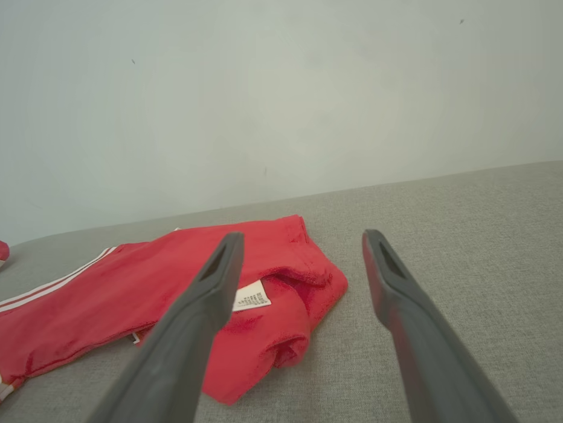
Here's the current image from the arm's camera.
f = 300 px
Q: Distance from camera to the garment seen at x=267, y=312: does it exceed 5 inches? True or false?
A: True
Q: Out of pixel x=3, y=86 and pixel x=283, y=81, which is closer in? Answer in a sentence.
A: Pixel x=283, y=81 is nearer.
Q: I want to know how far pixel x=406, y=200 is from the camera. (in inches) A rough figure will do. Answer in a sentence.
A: Its depth is about 14 inches.
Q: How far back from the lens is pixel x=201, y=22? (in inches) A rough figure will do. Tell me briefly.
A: Roughly 20 inches from the viewpoint.
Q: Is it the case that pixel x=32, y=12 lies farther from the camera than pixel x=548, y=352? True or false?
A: True
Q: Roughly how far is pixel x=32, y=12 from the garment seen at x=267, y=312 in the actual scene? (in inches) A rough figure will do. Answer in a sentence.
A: My estimate is 28 inches.
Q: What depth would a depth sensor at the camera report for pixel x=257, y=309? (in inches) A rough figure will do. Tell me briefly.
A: Roughly 8 inches from the viewpoint.
